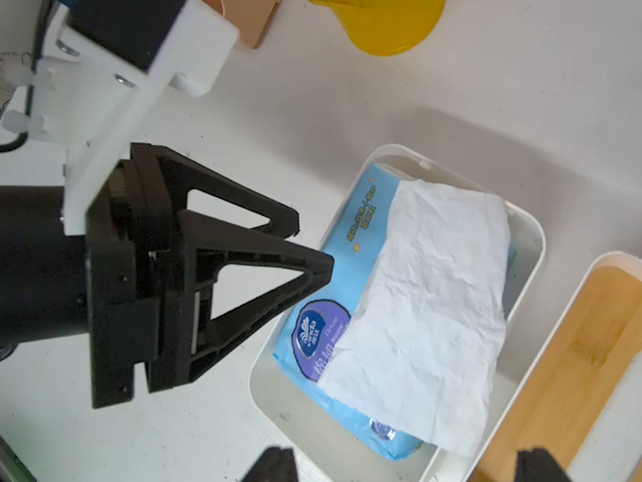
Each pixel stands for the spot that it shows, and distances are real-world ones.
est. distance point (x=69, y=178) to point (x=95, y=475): 343 millimeters
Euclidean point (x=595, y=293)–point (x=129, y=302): 250 millimeters
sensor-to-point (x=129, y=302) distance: 163 millimeters
